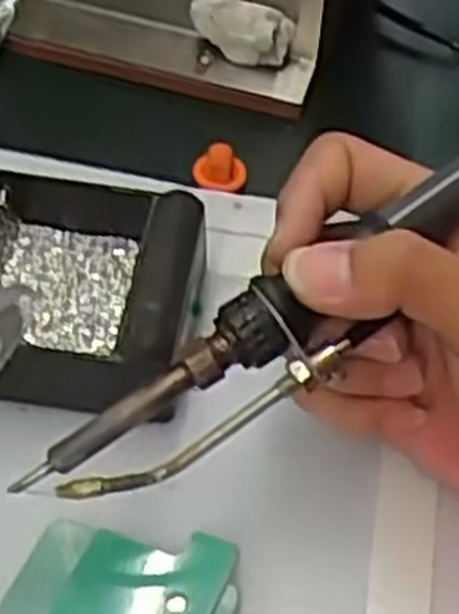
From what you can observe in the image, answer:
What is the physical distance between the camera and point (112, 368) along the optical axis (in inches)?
11.91

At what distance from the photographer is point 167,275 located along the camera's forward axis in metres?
0.31

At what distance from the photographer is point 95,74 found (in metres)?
0.45

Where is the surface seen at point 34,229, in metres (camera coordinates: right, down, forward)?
(-0.066, -0.026, 0.359)

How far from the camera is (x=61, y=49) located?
1.446ft

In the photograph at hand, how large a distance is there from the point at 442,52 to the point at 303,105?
0.08 metres

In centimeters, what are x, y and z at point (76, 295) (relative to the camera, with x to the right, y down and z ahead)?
(-5.0, -0.3, 34.2)

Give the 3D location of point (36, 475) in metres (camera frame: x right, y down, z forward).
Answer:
(-0.050, 0.044, 0.263)

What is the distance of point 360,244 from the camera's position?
254mm

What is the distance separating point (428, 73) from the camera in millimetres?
465

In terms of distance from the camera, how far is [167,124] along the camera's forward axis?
45.5cm

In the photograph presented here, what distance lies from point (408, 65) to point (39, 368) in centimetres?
25.3

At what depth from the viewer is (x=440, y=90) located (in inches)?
18.05

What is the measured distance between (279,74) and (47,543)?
9.21 inches

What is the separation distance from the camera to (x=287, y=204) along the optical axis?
0.894ft
